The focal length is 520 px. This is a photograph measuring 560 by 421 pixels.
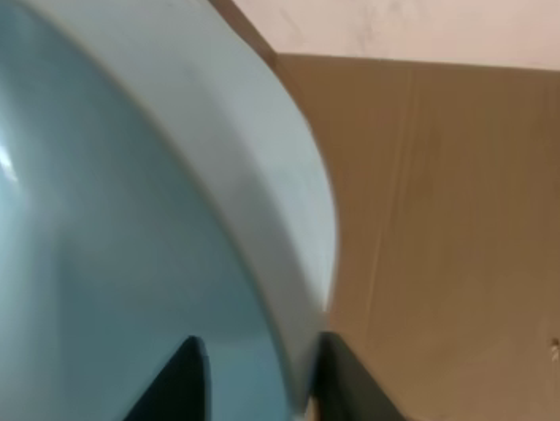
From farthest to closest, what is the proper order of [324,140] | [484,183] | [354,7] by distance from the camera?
[324,140] → [484,183] → [354,7]

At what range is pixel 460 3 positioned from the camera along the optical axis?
450mm

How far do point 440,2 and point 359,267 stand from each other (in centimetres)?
30.5

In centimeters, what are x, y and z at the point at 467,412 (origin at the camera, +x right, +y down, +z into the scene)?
(20.2, 21.8, 57.9)

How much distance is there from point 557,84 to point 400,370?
1.179 ft

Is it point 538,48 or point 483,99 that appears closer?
point 538,48

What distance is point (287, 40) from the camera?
609mm

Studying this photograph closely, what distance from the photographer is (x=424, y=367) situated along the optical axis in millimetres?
594

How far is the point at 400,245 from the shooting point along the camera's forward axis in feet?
1.993

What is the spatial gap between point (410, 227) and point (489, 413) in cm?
21.4

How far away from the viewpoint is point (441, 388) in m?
0.588

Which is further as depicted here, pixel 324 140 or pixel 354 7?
pixel 324 140

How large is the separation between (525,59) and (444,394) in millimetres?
372

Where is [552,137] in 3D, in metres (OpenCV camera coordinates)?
(0.293, -0.079, 0.567)

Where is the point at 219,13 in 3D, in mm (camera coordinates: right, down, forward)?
(-60, -193, 494)

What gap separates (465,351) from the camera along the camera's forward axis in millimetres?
582

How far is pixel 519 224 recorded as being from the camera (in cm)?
57.2

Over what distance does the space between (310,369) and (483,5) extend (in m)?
0.445

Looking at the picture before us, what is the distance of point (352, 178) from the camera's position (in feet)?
2.061

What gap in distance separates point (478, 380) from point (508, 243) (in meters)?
0.151

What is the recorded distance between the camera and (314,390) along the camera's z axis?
90mm

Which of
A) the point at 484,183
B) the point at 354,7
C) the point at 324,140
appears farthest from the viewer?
the point at 324,140

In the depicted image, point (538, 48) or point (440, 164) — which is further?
point (440, 164)
